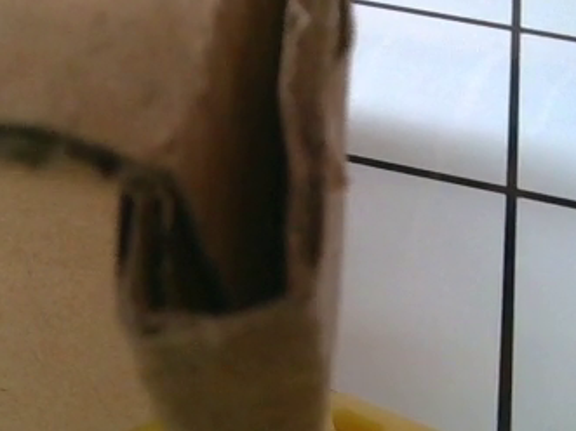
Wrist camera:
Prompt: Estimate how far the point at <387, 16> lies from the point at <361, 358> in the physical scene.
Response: About 171 mm.

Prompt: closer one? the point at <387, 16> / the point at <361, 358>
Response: The point at <361, 358>.

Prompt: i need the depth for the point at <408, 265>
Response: It's roughly 222 mm from the lens.

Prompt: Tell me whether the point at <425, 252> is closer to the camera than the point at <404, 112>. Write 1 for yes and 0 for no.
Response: 1

